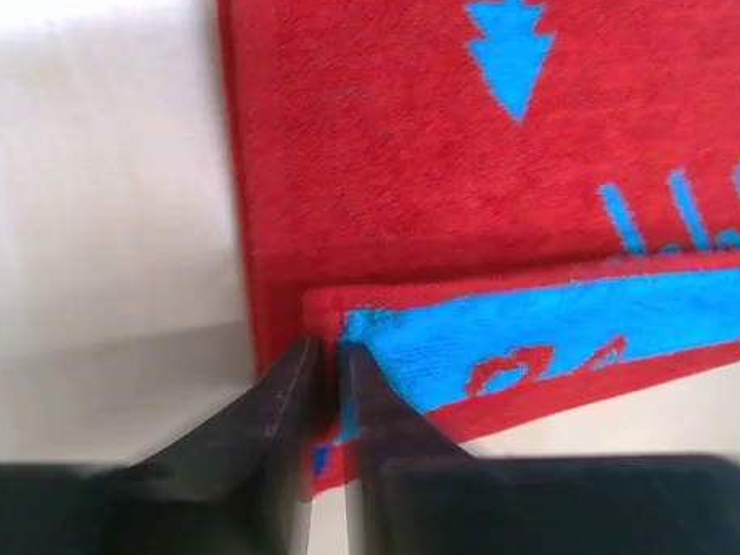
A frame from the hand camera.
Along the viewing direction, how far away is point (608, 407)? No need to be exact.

22 cm, roughly.

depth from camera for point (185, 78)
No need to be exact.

I'd say 14 cm.

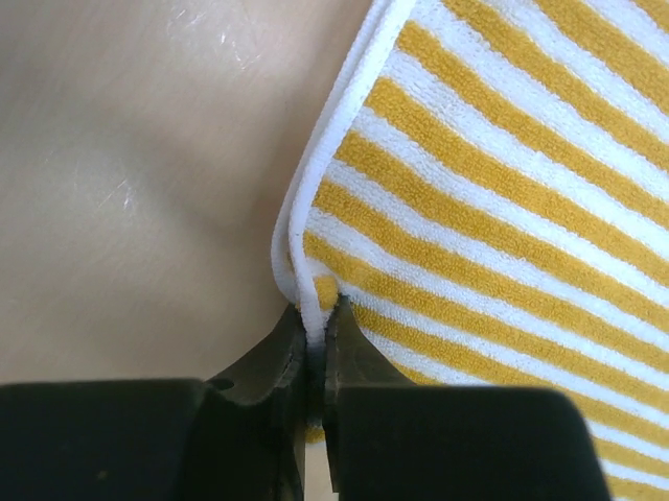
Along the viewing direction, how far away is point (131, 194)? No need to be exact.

12 cm, roughly.

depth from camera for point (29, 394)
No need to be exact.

I'd say 3 cm.

